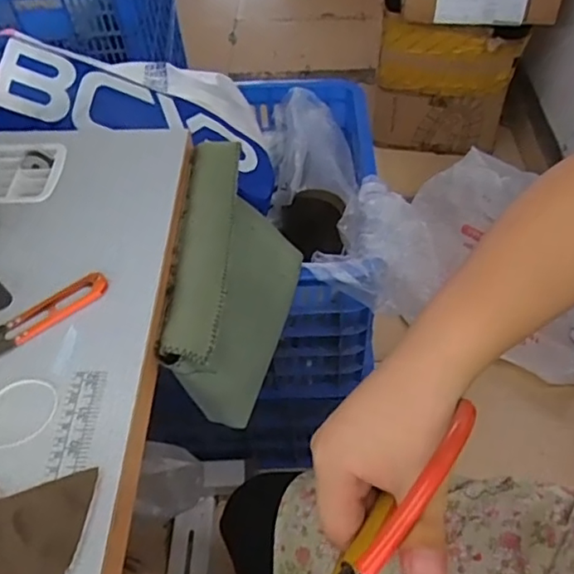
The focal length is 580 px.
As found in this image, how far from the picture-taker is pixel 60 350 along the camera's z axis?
1.437 feet

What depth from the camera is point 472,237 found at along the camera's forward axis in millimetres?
1445

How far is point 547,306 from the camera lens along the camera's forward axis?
0.336 m

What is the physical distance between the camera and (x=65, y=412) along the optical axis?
0.412m

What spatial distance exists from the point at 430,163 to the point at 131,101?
1.317 m

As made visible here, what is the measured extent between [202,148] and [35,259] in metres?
0.196

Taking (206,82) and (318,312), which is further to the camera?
(206,82)

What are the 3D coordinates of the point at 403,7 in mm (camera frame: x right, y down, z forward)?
(282, -673, 1375)

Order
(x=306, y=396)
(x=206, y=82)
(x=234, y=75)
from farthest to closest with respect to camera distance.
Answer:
1. (x=234, y=75)
2. (x=306, y=396)
3. (x=206, y=82)

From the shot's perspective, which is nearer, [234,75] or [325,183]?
[325,183]

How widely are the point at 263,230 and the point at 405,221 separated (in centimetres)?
18.3

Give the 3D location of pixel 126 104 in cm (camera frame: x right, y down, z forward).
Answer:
(-19.2, -22.0, 70.8)

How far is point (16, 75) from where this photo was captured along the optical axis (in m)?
0.667

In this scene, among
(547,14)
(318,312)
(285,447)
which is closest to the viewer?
(318,312)

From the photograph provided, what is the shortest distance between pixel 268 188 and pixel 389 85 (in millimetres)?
975

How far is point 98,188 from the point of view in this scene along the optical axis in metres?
0.572

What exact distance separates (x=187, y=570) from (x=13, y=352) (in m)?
0.727

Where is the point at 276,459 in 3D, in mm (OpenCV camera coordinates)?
(-19, 329, 1109)

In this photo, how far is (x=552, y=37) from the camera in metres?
1.587

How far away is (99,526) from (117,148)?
0.377m

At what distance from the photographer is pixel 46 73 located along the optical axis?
2.226ft

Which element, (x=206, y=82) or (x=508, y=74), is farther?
(x=508, y=74)

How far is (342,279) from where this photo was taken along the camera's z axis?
0.675 metres
